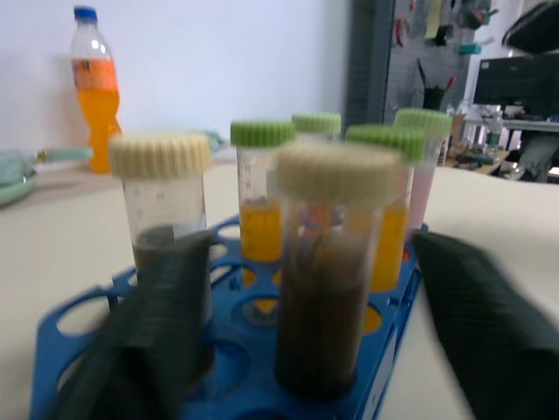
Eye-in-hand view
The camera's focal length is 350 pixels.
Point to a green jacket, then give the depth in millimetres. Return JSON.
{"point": null, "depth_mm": null}
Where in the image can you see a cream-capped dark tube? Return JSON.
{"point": [325, 290]}
